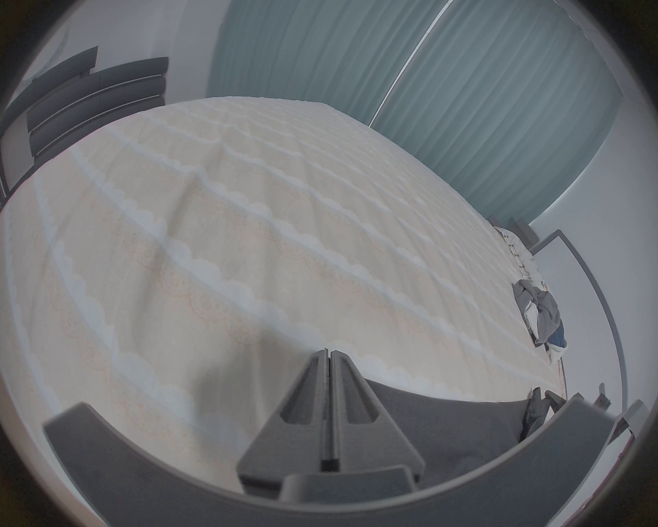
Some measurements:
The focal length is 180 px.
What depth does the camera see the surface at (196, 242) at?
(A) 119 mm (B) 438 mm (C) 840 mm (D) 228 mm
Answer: (A)
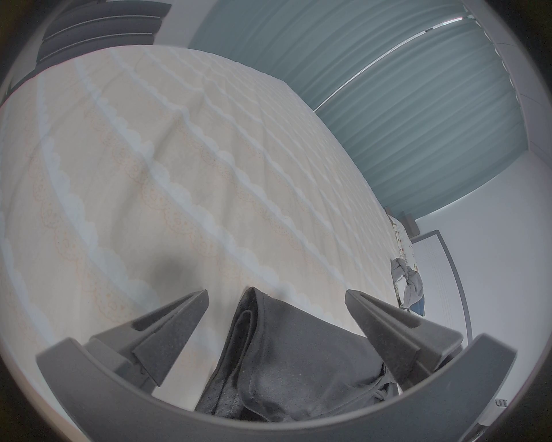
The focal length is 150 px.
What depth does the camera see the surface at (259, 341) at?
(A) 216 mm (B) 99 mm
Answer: (B)
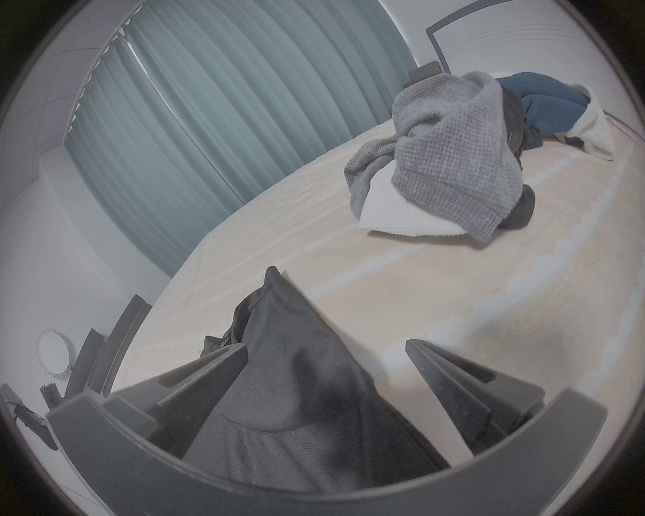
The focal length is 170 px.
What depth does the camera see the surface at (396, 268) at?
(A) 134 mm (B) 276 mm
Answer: (A)
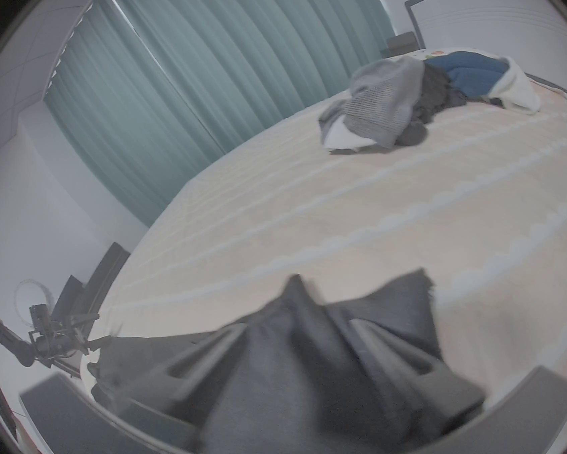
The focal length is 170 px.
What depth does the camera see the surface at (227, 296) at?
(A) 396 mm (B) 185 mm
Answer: (B)
